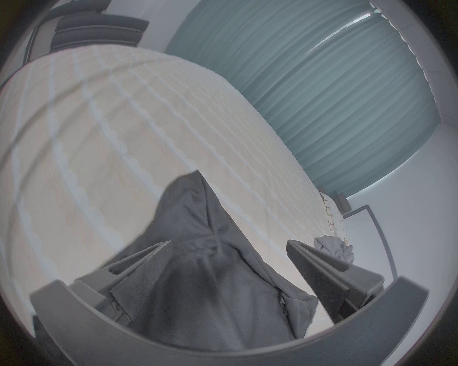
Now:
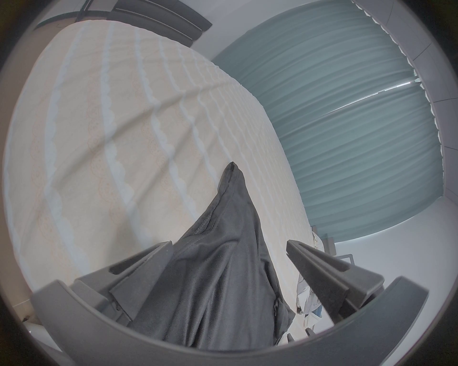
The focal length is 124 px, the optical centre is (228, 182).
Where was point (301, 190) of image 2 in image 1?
[295, 151]
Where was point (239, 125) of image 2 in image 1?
[176, 83]
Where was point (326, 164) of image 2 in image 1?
[314, 116]
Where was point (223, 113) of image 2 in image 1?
[149, 75]
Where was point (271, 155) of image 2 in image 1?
[239, 113]
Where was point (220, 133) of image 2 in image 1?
[137, 92]
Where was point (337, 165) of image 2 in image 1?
[326, 114]
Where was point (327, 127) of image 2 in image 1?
[303, 77]
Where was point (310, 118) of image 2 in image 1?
[282, 73]
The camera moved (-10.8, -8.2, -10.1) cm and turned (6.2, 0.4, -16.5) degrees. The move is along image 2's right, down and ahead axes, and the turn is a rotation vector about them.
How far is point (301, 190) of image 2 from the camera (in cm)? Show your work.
Match in image 1: (295, 151)
Lens distortion: too large to triangulate
Depth ≈ 143.0 cm
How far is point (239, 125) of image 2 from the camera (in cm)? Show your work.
Match in image 1: (176, 83)
Lens distortion: too large to triangulate
Depth ≈ 41.5 cm
